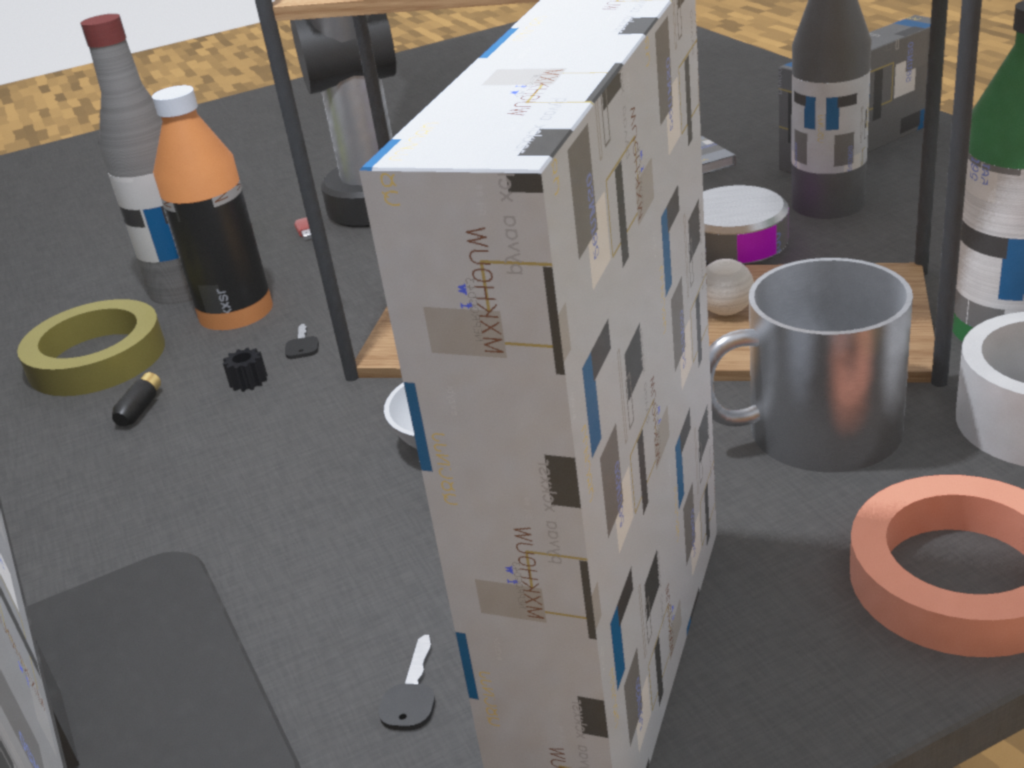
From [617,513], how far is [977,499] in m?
0.273

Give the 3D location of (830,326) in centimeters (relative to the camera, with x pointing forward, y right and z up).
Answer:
(72.3, 19.9, 3.6)

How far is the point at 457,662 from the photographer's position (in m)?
0.587

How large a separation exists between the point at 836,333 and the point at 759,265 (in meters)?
0.266

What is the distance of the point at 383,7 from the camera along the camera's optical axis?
2.234 ft

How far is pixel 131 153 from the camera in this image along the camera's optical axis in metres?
0.904

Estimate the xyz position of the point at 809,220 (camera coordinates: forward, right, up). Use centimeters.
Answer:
(95.9, 24.6, 13.5)

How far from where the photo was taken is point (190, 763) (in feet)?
1.774

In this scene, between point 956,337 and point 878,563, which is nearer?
point 878,563

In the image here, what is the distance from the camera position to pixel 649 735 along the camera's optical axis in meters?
0.514

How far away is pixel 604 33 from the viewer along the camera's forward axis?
422 mm

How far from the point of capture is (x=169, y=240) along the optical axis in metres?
0.946

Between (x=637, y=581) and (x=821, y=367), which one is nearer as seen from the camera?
(x=637, y=581)

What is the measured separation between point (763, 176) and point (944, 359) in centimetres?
36.6

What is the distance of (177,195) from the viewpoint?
2.835 ft

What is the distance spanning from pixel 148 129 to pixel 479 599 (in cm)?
61.9

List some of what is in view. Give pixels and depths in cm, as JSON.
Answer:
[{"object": "ball", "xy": [728, 286], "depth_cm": 80.3}, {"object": "plug", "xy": [135, 400], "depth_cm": 81.8}]

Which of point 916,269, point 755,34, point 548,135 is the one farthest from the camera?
point 755,34
